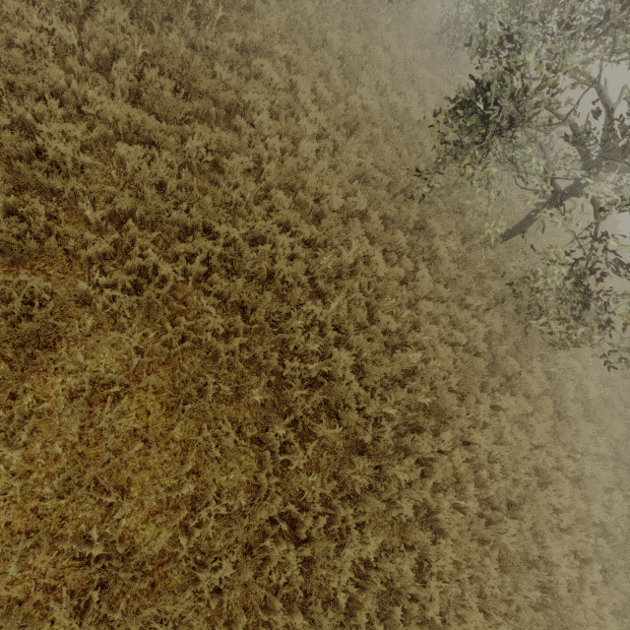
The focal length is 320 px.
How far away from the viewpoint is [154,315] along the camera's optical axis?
482 centimetres

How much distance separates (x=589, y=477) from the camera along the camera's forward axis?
845 cm

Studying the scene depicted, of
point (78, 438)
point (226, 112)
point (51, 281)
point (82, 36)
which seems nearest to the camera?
point (78, 438)

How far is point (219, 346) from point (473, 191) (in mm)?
11478

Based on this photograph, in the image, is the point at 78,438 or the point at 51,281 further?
the point at 51,281

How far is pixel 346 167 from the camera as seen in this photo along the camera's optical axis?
8312 mm

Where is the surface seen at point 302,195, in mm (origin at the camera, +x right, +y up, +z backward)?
(-279, 2711, -7141)

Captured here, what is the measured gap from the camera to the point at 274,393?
5309 millimetres

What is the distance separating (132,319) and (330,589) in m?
4.56

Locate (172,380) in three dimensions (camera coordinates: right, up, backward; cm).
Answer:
(-208, -96, -461)

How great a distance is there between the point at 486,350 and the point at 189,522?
7.75 m

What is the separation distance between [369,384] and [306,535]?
263 centimetres

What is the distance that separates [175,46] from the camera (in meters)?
6.29

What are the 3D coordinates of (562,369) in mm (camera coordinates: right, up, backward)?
(8154, -1799, -10375)

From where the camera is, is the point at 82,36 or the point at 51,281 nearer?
the point at 51,281

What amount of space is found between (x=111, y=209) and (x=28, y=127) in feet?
5.71

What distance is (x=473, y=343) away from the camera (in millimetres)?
8305

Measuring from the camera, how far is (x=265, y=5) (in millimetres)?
8875

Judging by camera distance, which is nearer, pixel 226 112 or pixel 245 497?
pixel 245 497

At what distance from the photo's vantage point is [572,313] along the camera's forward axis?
7941mm

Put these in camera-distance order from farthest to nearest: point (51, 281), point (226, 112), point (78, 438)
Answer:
point (226, 112) > point (51, 281) > point (78, 438)

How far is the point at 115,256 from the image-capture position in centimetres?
486

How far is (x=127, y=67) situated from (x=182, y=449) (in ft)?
22.7
